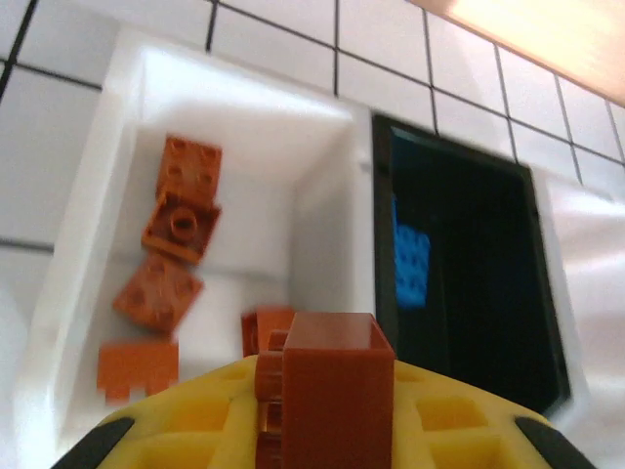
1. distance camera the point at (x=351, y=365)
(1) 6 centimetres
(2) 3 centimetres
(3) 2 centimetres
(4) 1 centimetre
(1)
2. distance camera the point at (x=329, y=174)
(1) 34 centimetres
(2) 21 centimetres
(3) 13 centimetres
(2)
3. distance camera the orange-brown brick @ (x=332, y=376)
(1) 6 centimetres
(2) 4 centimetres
(1)
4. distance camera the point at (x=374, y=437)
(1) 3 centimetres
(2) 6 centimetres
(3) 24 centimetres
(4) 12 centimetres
(2)
